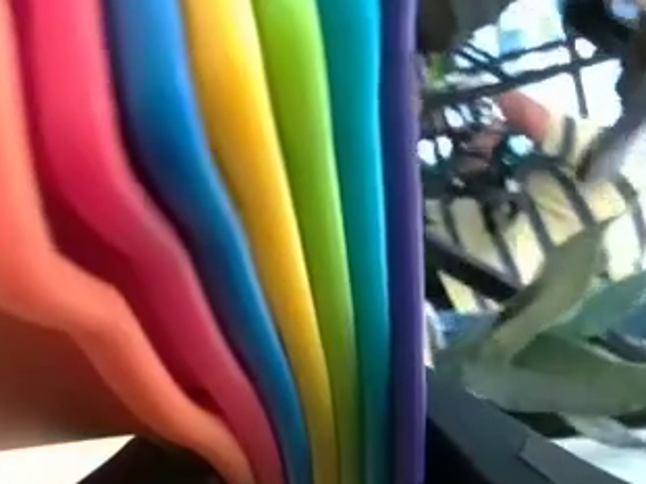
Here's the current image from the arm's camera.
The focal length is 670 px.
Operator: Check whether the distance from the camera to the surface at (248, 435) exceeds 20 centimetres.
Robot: no
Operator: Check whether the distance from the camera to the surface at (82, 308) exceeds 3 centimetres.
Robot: yes
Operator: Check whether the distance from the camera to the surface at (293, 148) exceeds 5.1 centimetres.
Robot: yes
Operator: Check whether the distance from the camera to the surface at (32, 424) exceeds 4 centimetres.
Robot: yes
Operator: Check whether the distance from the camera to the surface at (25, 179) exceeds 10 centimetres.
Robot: no
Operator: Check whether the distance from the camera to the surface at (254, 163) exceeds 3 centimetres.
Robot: yes
